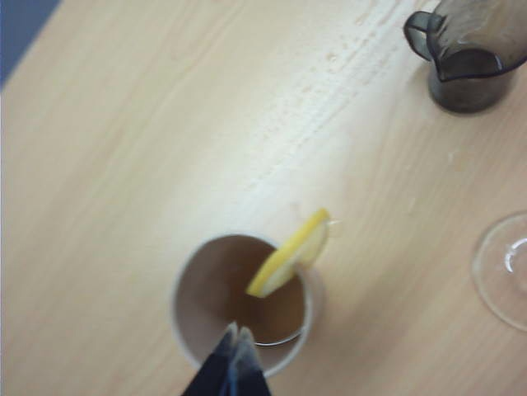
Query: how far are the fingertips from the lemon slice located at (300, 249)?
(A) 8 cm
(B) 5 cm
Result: A
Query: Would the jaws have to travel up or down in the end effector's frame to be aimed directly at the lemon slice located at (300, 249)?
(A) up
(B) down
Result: B
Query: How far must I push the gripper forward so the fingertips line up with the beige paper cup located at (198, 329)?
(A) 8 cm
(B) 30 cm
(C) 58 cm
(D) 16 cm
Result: A
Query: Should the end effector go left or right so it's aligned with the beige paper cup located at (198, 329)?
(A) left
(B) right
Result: A
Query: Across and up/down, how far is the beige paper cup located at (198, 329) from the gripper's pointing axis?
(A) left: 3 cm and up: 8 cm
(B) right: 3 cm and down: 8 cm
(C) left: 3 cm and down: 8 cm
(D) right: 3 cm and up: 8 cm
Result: C
